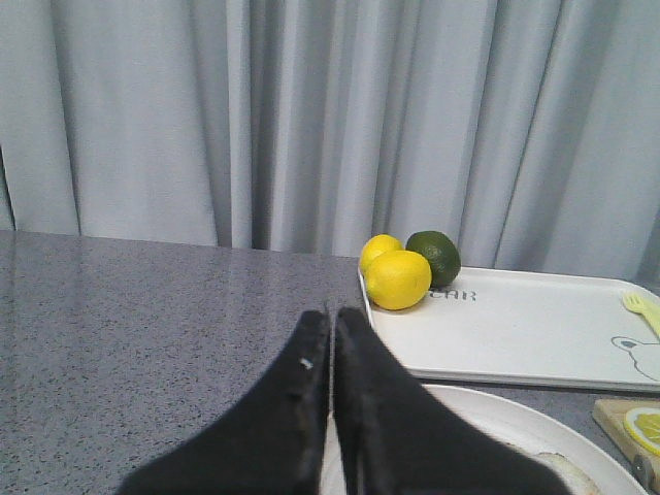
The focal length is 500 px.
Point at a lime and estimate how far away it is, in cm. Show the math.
Location: (431, 244)
Edge pixels: (420, 232), (452, 279)
Size in pixels = √((452 − 420)² + (279 − 232)²) = 57 px
Actual size ≈ 7.1 cm
Distance = focal length × actual size ÷ size in pixels = 500 × 7.1 ÷ 57 = 62.3 cm
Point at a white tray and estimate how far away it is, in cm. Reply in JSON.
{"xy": [500, 327], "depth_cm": 54.4}
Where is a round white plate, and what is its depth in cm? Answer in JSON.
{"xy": [512, 423], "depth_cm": 35.5}
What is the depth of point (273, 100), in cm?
71.2
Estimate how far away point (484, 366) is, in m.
0.460
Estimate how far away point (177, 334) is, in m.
0.479
